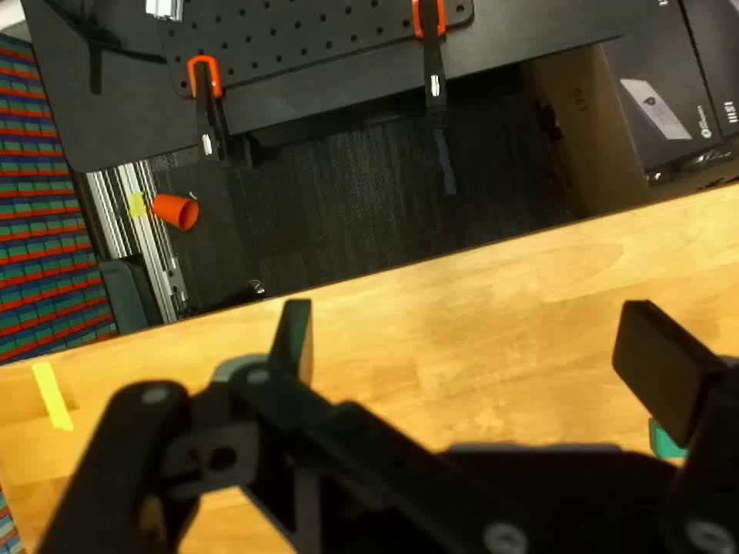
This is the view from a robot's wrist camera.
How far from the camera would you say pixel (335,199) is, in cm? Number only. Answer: 137.9
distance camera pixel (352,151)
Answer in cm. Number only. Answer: 135.3
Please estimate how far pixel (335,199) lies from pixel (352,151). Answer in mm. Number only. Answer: 124
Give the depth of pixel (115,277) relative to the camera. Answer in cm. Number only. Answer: 132.1
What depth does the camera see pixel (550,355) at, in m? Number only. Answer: 0.574
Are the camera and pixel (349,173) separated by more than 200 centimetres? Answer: No
